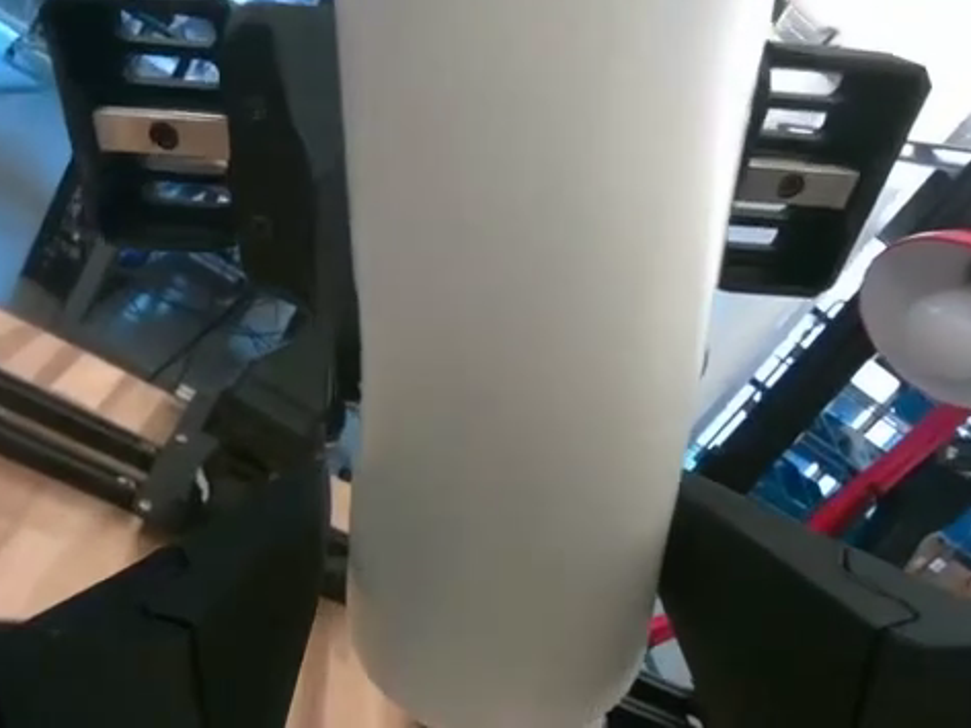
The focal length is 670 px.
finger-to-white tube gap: 6.4 centimeters
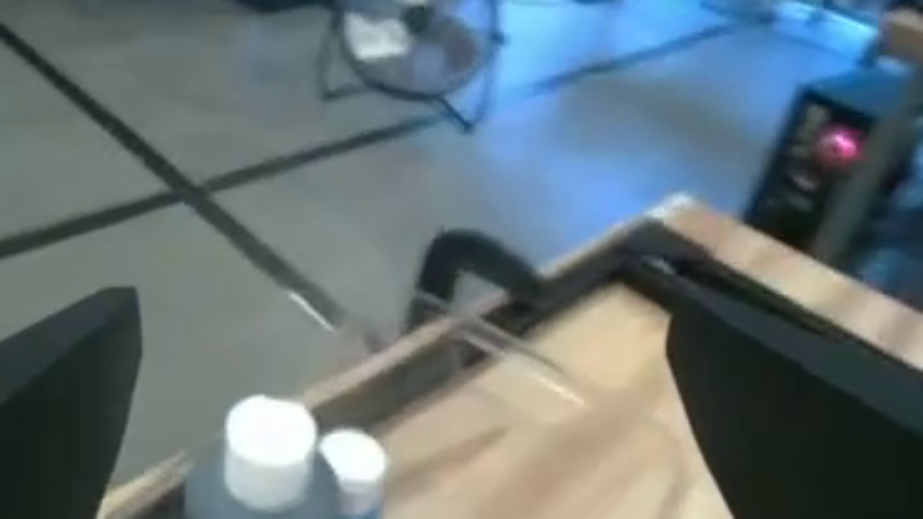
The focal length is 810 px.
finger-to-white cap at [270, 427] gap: 15.1 centimeters
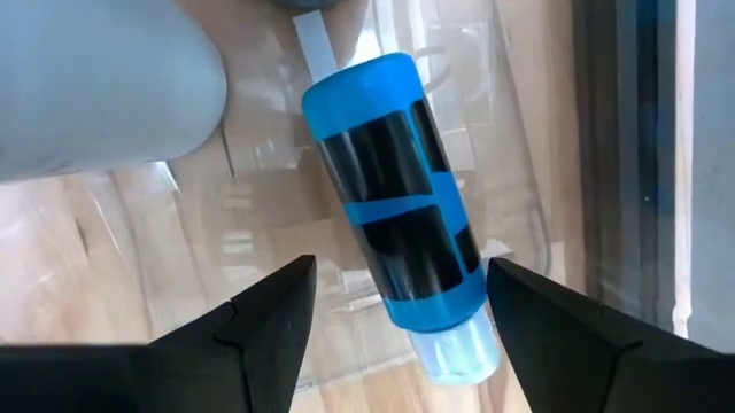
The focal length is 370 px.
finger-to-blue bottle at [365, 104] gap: 5.0 centimeters
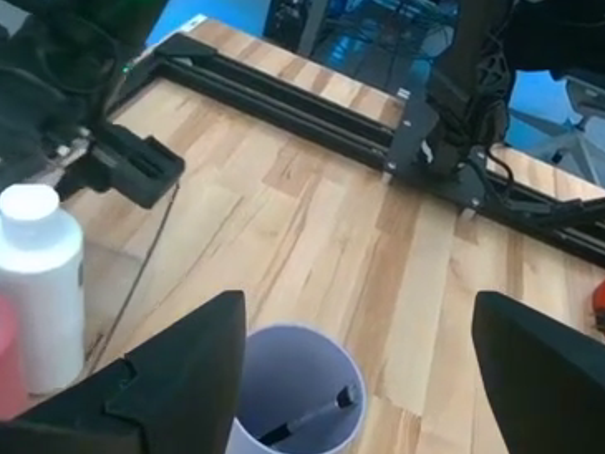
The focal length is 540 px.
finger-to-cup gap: 22.3 centimeters
